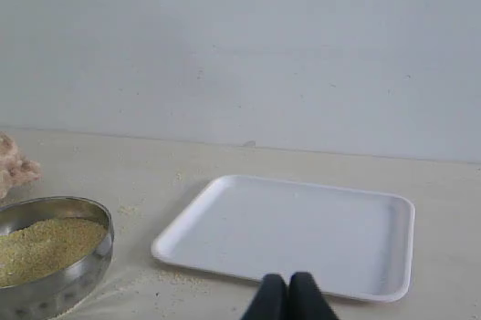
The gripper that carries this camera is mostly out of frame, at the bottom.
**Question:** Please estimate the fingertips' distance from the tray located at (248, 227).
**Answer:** 405 mm.

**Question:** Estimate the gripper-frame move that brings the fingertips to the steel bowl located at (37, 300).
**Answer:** 194 mm to the left, 135 mm down, 201 mm forward.

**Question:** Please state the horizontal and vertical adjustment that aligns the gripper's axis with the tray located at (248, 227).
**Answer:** 43 mm to the left, 156 mm down.

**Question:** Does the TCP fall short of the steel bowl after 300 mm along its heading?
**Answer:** No.

